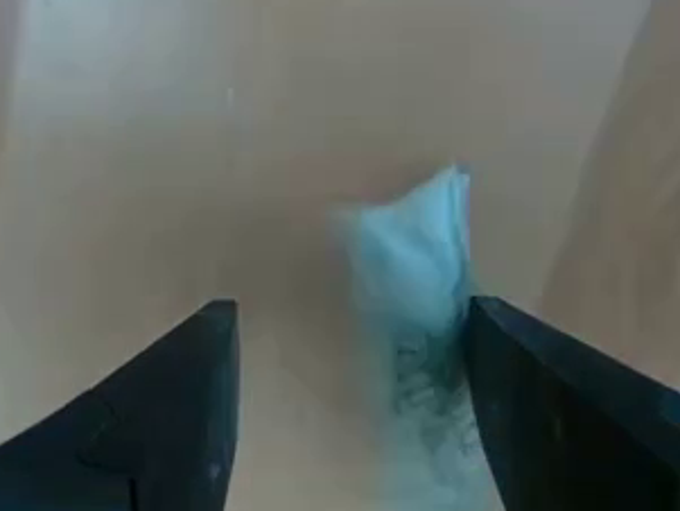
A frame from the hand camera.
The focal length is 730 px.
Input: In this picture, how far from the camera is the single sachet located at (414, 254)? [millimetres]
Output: 114
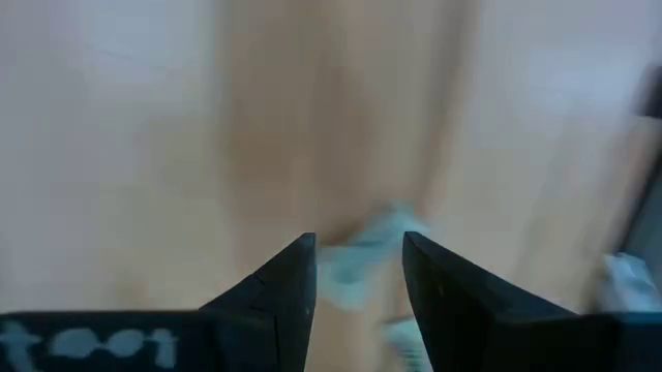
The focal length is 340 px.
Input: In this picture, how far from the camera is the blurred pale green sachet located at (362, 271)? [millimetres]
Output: 178
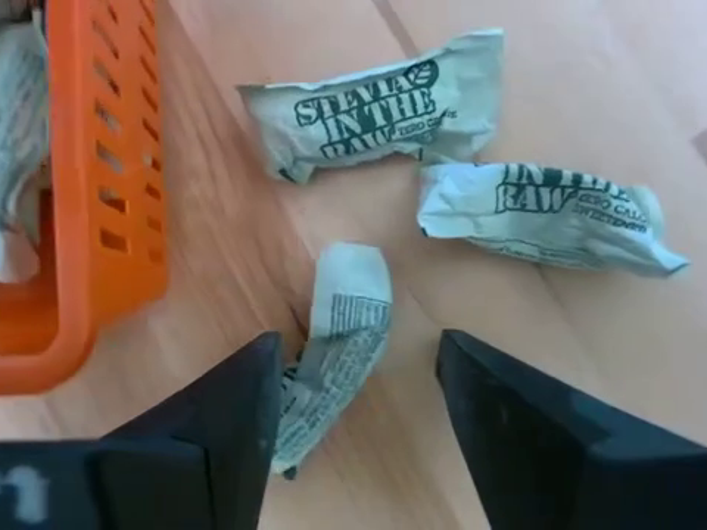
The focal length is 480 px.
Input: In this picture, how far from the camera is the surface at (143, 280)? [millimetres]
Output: 91
